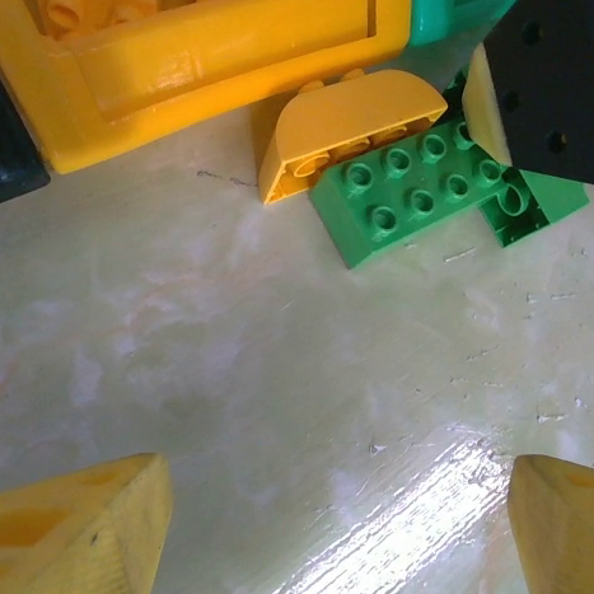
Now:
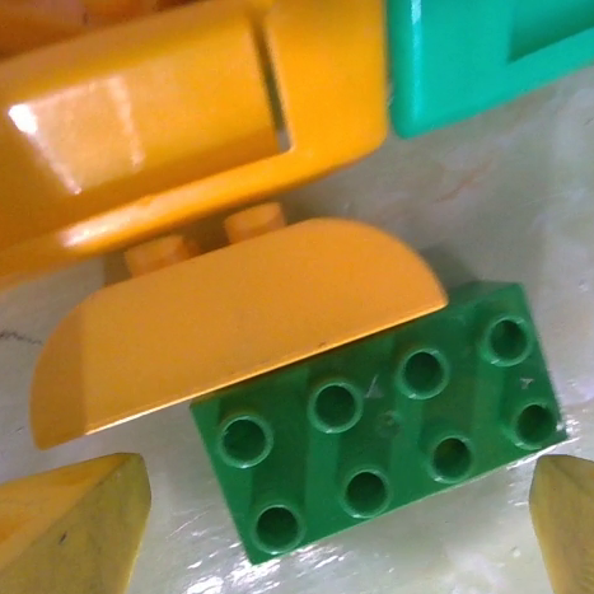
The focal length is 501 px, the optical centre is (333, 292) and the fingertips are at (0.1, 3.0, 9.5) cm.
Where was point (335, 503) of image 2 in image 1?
[408, 210]
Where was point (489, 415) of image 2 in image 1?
[468, 168]
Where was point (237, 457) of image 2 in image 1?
[358, 183]
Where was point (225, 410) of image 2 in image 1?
[346, 166]
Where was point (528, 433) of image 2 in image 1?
[489, 175]
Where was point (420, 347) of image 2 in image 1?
[430, 135]
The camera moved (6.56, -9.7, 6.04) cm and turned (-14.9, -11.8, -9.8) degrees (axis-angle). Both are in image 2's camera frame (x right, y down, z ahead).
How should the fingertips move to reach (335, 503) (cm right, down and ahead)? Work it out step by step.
Match in image 1: (408, 210)
Lens distortion: small
Without the rotation = (408, 210) rotated by (14.9, 11.8, 9.8) degrees = (557, 84)
Disparity in y = 84 - 503 = -419 px
Pixels from centre = 84 - 292 = -208 px
Depth = (focal length × move down - pixels from centre × move ahead) / disparity = (501 × (-9.7) - (-208) × 6.04) / (-419) = (-4859.7 - (-1256.32)) / (-419) = -3603.38 / (-419) = 8.6 cm
Right of the camera = (x - centre x) × depth / focal length = (335 - 333) × 8.6 / 501 = 0.0 cm
Down from the camera = (y - centre y) × depth / focal length = (503 - 292) × 8.6 / 501 = 3.6 cm
From the fingertips = (right, down, depth) - fingertips = (0.0, 3.6, 8.6) - (0.1, 3.0, 9.5) = (-0.1, 0.6, -0.9) cm
Would closing now pinch that exact spot? yes
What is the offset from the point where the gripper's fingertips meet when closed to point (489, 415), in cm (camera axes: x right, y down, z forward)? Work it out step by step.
Match in image 1: (468, 168)
Lens distortion: small
Without the rotation = (468, 168) rotated by (14.9, 11.8, 9.8) degrees = (646, 38)
Disparity in y = 38 - 415 = -377 px
Pixels from centre = 38 - 292 = -254 px
Depth = (focal length × move down - pixels from centre × move ahead) / disparity = (501 × (-9.7) - (-254) × 6.04) / (-377) = (-4859.7 - (-1534.16)) / (-377) = -3325.54 / (-377) = 8.8 cm
Right of the camera = (x - centre x) × depth / focal length = (489 - 333) × 8.8 / 501 = 2.7 cm
Down from the camera = (y - centre y) × depth / focal length = (415 - 292) × 8.8 / 501 = 2.2 cm
From the fingertips = (right, down, depth) - fingertips = (2.7, 2.2, 8.8) - (0.1, 3.0, 9.5) = (2.6, -0.8, -0.7) cm
Would closing now pinch that exact spot? maybe
